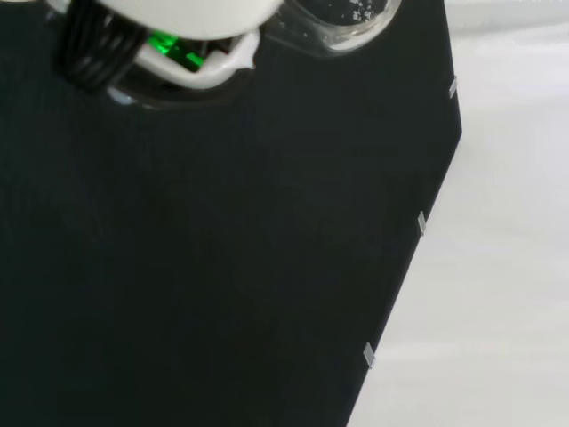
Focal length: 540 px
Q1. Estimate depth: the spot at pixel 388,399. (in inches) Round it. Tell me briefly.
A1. The range from the camera to the spot at pixel 388,399 is 31 inches.

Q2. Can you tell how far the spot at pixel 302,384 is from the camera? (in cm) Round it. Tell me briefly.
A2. The spot at pixel 302,384 sits 64 centimeters from the camera.

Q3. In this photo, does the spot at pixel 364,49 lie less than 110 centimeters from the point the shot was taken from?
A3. yes

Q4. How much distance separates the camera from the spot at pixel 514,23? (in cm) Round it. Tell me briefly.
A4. From where the picture was taken, the spot at pixel 514,23 is about 129 centimeters away.

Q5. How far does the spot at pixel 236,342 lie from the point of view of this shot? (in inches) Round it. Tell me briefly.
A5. The depth of the spot at pixel 236,342 is 20 inches.

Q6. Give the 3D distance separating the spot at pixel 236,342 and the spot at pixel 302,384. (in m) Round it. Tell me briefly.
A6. Between the spot at pixel 236,342 and the spot at pixel 302,384, the distance is 0.16 meters.

